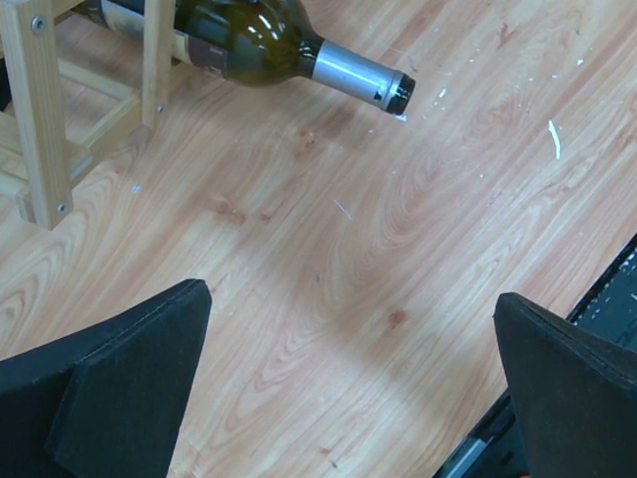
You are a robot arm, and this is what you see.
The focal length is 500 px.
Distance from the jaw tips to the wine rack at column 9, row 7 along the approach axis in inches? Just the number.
3.6
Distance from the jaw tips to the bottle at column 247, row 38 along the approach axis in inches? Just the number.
8.5
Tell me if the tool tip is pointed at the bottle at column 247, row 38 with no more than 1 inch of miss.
no
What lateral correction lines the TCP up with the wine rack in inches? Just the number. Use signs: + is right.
-4.9
